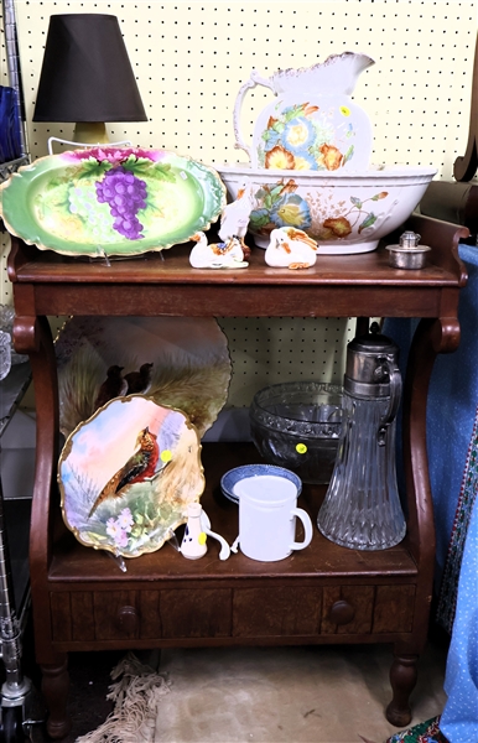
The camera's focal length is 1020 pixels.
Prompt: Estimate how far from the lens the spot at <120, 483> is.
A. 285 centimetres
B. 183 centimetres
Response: B

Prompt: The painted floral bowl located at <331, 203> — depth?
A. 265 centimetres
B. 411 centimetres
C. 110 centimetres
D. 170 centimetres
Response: D

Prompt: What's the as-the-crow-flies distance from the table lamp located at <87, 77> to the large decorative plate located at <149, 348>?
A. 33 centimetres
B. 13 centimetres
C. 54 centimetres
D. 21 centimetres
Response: C

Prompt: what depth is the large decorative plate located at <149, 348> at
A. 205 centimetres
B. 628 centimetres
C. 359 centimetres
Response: A

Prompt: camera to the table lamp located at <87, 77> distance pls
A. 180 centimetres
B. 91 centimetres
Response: A

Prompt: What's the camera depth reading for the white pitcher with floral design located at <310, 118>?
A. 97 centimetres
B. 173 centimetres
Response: B

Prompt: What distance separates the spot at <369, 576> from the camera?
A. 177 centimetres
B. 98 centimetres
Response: A

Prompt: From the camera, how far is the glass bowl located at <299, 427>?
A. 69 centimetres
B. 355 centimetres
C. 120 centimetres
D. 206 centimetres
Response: D

